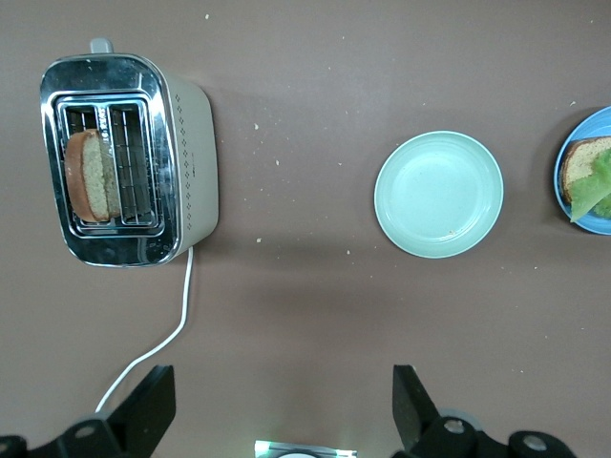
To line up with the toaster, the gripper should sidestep left.
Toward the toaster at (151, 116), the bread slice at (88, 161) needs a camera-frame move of 6 cm to the right, 5 cm up and 2 cm forward.
